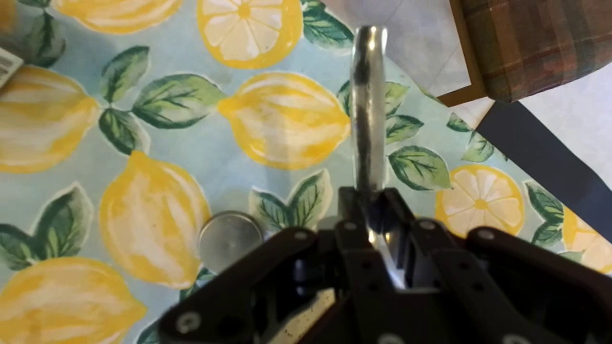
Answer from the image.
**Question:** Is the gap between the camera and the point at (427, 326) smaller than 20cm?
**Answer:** Yes.

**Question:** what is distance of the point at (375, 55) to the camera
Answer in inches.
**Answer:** Maybe 5.8in.

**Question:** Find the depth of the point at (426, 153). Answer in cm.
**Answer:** The depth is 27.0cm.

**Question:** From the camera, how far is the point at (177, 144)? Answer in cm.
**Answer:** Close to 23.4cm.

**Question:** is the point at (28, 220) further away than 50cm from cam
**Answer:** No.

